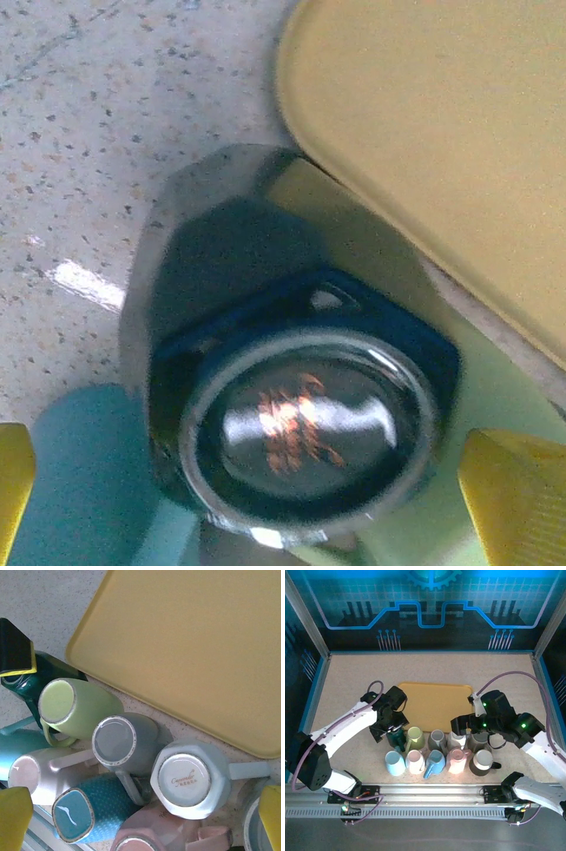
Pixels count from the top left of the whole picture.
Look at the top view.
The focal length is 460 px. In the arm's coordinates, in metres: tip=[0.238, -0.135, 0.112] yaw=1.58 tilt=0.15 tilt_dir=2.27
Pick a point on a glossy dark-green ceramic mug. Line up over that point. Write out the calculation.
Glossy dark-green ceramic mug: at (297, 413)
Going straight down, the gripper lands at: (244, 451)
Error right in the image ~ 0.009 m
Error up in the image ~ 0.016 m
Image right, in the arm's axes = (cos(yaw), sin(yaw)) = (cos(1.58), sin(1.58)) = (-0.009, 1.000)
Image up, in the arm's axes = (-sin(yaw), cos(yaw)) = (-1.000, -0.009)
Move = error right * image right + error up * image up = 0.009 * (-0.009, 1.000) + 0.016 * (-1.000, -0.009) = (-0.016, 0.009) m
Target = tip + move = (0.238, -0.135) + (-0.016, 0.009) = (0.222, -0.126) m
Distance to move = sqrt((-0.016)**2 + 0.009**2) = 0.018 m
Lined up to begin with (within 0.02 m)? 0.018 < 0.02, so yes
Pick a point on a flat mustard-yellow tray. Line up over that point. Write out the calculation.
Flat mustard-yellow tray: at (474, 152)
Going straight down, the gripper lands at: (244, 451)
Error right in the image ~ 0.100 m
Error up in the image ~ 0.048 m
Image right, in the arm's axes = (cos(yaw), sin(yaw)) = (cos(1.58), sin(1.58)) = (-0.009, 1.000)
Image up, in the arm's axes = (-sin(yaw), cos(yaw)) = (-1.000, -0.009)
Move = error right * image right + error up * image up = 0.100 * (-0.009, 1.000) + 0.048 * (-1.000, -0.009) = (-0.049, 0.100) m
Target = tip + move = (0.238, -0.135) + (-0.049, 0.100) = (0.189, -0.035) m
Distance to move = sqrt((-0.049)**2 + 0.100**2) = 0.111 m
Lined up to begin with (within 0.02 m)? 0.111 >= 0.02, so no
